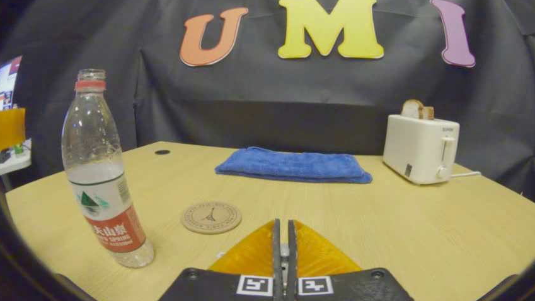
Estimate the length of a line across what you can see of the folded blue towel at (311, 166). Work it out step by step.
Actual size ≈ 35.6 cm
Endpoints: (225, 160), (366, 171)
Size in pixels = √((366 - 225)² + (171 - 160)²) = 141 px
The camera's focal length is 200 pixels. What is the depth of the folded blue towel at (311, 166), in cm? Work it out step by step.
Distance = focal length × actual size / size in pixels = 200 × 35.6 / 141 = 50.5 cm
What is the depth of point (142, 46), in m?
0.76
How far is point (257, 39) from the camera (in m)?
0.69
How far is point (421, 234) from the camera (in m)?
0.21
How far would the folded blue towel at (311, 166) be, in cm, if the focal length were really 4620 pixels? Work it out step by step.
Distance = focal length × actual size / size in pixels = 4620 × 35.6 / 141 = 1166.5 cm
